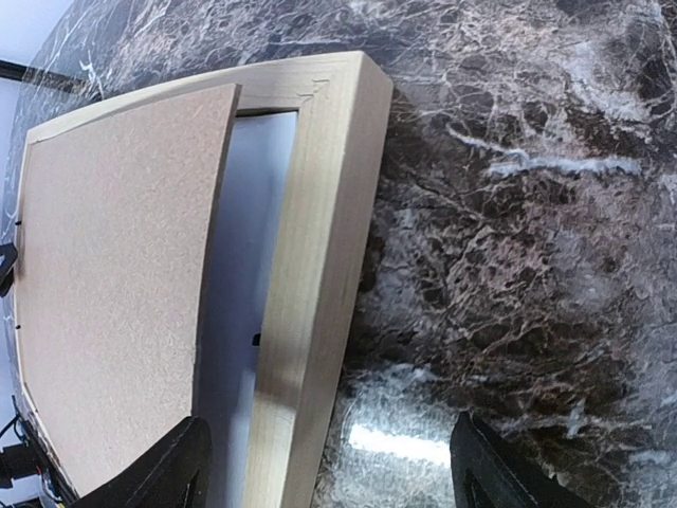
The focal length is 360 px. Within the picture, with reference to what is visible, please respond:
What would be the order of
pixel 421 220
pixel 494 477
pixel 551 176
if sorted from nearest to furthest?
1. pixel 494 477
2. pixel 551 176
3. pixel 421 220

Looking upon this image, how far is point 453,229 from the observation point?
0.342 feet

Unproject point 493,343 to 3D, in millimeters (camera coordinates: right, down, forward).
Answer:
(48, 26, 97)

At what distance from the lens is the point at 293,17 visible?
13.6 centimetres

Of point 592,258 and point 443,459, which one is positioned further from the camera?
point 443,459

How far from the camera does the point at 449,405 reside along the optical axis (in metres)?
0.104

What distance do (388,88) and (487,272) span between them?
2.63 inches

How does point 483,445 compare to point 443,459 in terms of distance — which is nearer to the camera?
point 483,445

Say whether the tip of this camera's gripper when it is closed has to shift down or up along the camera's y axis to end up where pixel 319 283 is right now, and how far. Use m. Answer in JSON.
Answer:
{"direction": "up", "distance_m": 0.044}

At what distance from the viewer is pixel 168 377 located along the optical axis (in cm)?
11.0

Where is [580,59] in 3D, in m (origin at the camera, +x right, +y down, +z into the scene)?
(0.076, -0.059, 0.081)

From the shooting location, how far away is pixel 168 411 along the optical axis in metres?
0.109

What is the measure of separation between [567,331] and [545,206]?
3.6cm

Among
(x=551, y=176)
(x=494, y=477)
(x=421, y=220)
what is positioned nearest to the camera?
(x=494, y=477)

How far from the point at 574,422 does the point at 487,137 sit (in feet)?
0.296

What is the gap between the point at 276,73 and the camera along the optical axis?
0.358 feet

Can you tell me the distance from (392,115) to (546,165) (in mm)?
52

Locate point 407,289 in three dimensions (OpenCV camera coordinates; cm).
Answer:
(2.5, 1.1, 11.2)

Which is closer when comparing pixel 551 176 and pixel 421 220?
pixel 551 176

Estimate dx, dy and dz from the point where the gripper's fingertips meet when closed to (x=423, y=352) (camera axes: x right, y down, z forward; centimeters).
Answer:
(2.9, -2.1, 1.5)

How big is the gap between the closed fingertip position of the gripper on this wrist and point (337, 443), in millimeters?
37

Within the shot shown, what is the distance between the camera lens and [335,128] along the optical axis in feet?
0.321

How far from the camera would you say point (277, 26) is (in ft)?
0.459

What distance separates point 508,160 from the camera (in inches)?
3.74

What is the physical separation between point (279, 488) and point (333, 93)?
129mm

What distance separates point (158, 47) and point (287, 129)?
0.532ft

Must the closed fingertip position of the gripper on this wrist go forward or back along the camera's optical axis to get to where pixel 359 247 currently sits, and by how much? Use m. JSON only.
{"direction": "forward", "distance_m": 0.020}
